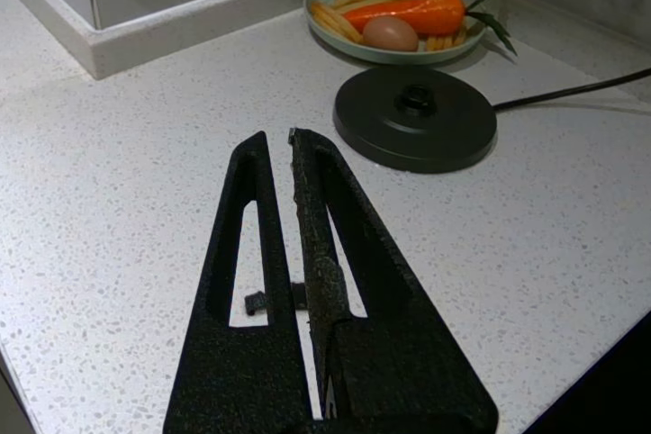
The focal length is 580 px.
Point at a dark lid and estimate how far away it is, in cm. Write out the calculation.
Pixel: (413, 114)
Endpoints: (335, 106), (495, 132)
Span in the image = √((495 - 335)² + (132 - 106)²) = 162 px
True span ≈ 13.9 cm
Depth = focal length · true span / span in the image = 580 · 13.9 / 162 = 49.8 cm
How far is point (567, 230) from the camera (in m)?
0.430
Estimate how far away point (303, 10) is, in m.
0.696
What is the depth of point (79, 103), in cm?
55.6
